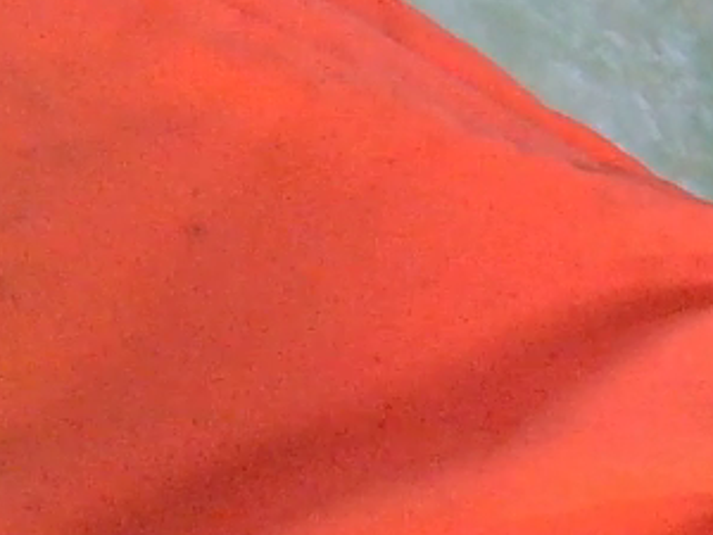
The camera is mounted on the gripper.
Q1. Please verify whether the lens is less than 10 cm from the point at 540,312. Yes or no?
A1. No.

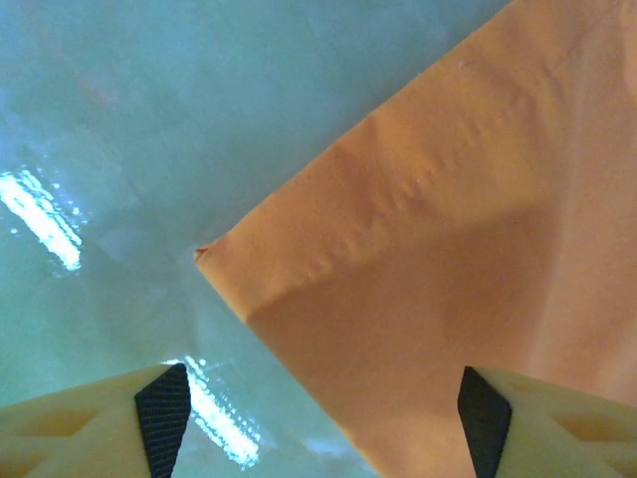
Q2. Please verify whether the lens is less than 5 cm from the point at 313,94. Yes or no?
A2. No.

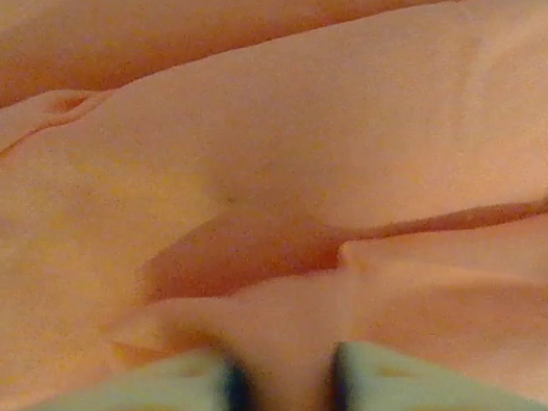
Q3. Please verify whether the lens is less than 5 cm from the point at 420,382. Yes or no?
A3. No.

